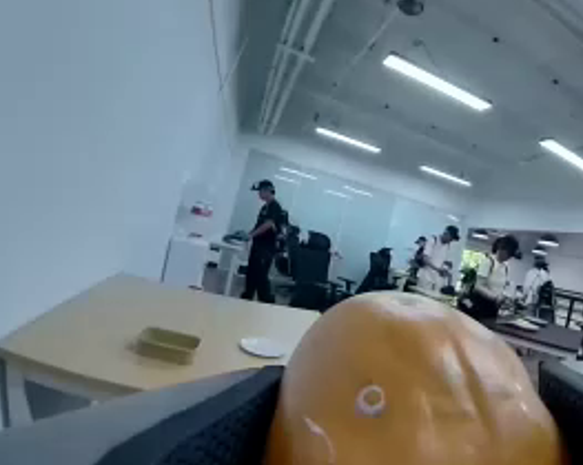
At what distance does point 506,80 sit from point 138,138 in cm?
383.9

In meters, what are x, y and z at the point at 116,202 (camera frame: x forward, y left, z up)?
(1.331, 0.686, 0.106)

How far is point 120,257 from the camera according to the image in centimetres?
157.5

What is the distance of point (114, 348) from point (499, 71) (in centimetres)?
410.2

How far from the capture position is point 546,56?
94.58 inches

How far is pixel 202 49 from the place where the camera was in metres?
1.742

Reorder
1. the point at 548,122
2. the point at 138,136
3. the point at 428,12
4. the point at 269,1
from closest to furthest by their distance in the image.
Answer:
1. the point at 138,136
2. the point at 428,12
3. the point at 269,1
4. the point at 548,122

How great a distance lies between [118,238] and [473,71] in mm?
3875

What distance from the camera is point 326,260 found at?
3.301m

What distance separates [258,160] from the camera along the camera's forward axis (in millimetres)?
5814

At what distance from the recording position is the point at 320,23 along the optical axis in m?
2.288

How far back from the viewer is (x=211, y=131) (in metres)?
3.121

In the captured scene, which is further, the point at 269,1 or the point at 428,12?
the point at 269,1

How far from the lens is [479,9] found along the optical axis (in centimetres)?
229.2

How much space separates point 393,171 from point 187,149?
168.32 inches

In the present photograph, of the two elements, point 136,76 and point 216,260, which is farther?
point 216,260

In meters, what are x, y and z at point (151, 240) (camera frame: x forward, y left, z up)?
(2.097, 0.843, -0.052)

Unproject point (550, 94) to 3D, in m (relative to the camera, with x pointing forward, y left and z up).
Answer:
(2.948, -2.977, 1.683)

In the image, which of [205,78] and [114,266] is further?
[205,78]

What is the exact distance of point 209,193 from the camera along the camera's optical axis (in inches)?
107.41

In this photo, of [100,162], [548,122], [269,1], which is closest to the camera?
[100,162]

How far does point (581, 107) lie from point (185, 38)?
14.011 feet

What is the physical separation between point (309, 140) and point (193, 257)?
3670 mm
